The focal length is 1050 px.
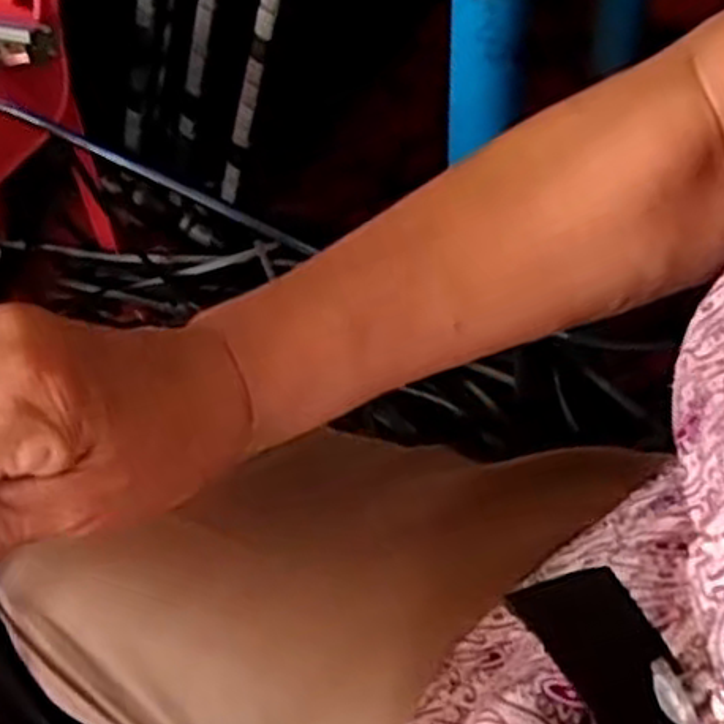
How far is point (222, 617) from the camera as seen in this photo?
1.311ft

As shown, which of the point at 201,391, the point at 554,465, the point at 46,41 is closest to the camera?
the point at 201,391

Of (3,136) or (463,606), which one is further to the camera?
(3,136)

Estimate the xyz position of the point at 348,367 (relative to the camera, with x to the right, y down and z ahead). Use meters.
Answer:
(-0.005, 0.002, 0.348)

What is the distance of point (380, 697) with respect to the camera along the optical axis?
0.390 m

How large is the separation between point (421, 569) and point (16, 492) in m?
0.165

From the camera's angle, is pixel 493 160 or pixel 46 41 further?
pixel 46 41

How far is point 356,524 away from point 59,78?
0.564m

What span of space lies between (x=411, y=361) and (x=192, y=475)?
0.284 feet

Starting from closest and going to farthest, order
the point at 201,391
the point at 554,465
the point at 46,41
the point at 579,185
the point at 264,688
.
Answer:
the point at 201,391
the point at 579,185
the point at 264,688
the point at 554,465
the point at 46,41

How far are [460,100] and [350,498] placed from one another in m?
0.523

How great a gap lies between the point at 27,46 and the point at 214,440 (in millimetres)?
585

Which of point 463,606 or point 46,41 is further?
point 46,41

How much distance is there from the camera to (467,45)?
818mm

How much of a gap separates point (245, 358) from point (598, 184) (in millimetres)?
133

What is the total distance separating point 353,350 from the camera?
34.8 centimetres

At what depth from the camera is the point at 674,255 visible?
37.8 centimetres

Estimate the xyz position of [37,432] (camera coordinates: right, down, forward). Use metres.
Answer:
(-0.090, 0.020, 0.283)

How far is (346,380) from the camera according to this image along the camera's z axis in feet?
1.147

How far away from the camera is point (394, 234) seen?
37.4 cm

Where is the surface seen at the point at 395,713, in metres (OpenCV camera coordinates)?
(0.012, 0.130, 0.389)

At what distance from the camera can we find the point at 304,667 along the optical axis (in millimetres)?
396

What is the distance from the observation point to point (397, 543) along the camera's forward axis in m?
0.399
